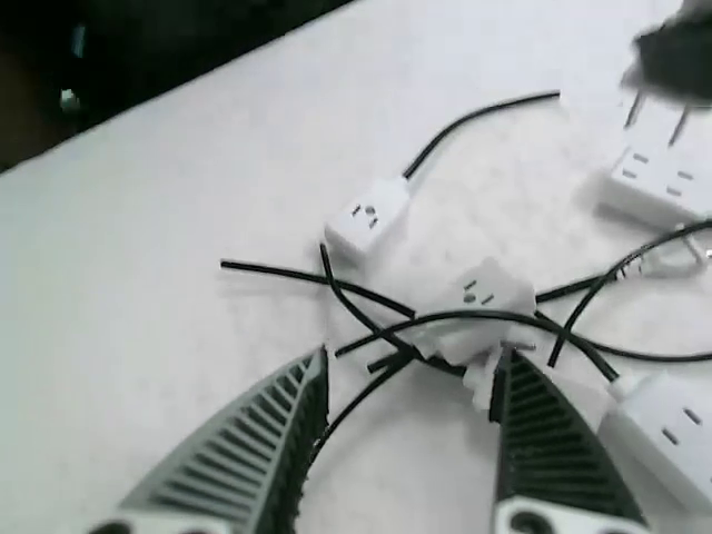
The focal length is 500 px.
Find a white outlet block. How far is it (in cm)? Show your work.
Location: (653, 188)
Edge pixels: (646, 223), (675, 160)
Apparent size = √((675 - 646)² + (223 - 160)²) = 69 px
Real size ≈ 3.4 cm
Depth = focal length × real size / apparent size = 500 × 3.4 / 69 = 24.6 cm
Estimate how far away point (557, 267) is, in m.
0.262
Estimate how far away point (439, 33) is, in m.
0.401
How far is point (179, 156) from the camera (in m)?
0.402
